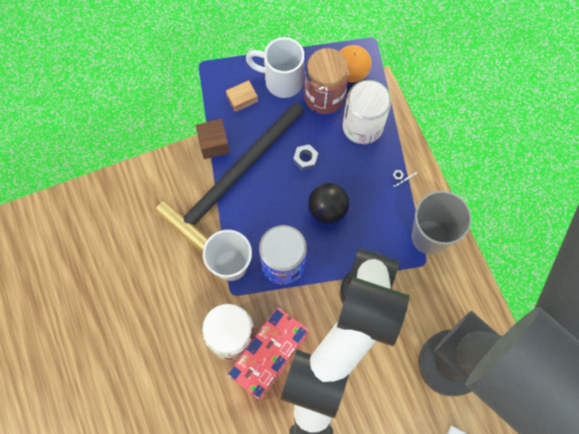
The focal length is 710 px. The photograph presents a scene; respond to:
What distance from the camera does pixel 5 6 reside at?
209.8 centimetres

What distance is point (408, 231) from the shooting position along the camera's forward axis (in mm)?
1228

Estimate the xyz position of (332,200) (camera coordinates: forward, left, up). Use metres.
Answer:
(1.171, -0.071, 0.028)

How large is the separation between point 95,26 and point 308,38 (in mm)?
627

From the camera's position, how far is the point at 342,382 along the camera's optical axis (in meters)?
0.761

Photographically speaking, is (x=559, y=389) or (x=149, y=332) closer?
(x=559, y=389)

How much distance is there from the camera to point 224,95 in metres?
1.305

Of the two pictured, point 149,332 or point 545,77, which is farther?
point 545,77

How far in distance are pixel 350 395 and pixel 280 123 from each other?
0.485 m

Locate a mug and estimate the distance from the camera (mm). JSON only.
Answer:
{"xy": [282, 61], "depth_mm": 1307}

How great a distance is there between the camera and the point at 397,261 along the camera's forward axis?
1031mm

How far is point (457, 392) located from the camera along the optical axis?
1.115 m

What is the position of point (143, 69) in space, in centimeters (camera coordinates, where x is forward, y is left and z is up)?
(203.8, 42.1, 42.7)

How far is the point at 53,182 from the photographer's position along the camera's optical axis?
76.11 inches

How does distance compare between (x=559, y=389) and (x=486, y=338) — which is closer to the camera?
(x=559, y=389)

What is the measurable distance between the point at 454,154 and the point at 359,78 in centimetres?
76.4

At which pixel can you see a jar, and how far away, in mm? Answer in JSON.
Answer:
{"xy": [326, 80], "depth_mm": 1186}

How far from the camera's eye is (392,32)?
207.7cm

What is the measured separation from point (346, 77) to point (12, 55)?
125.5 cm
